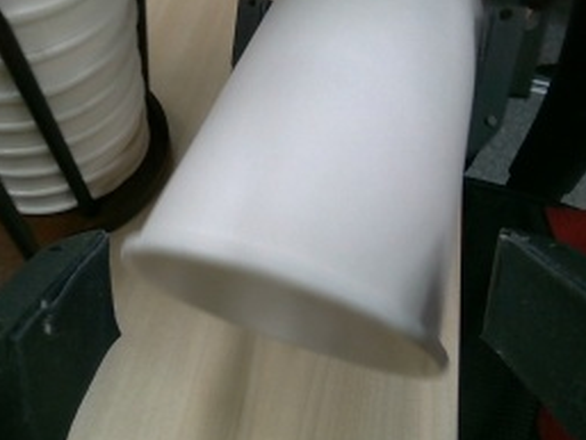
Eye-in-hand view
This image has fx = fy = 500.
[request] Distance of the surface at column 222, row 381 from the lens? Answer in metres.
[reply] Approx. 0.20 m.
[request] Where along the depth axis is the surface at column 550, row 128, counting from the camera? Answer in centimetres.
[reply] Approx. 45 cm.
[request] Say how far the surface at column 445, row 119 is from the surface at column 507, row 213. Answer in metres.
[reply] Approx. 0.26 m.
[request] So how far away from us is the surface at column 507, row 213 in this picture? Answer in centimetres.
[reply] Approx. 35 cm.
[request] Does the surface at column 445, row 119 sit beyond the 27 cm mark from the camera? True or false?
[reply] False.
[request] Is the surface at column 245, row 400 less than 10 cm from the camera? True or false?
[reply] False.
